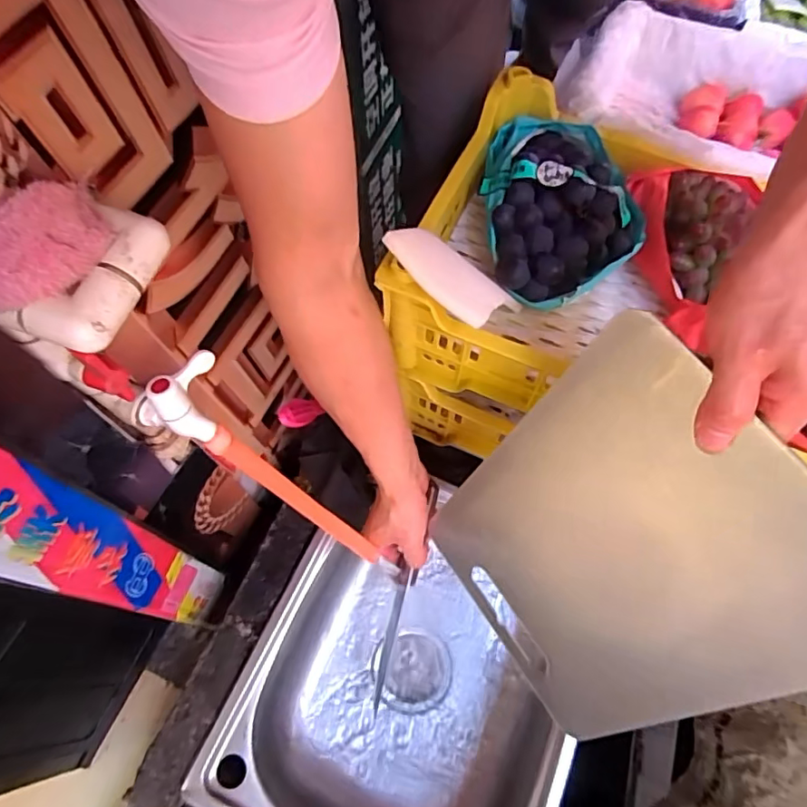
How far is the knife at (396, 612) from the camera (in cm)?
62.0
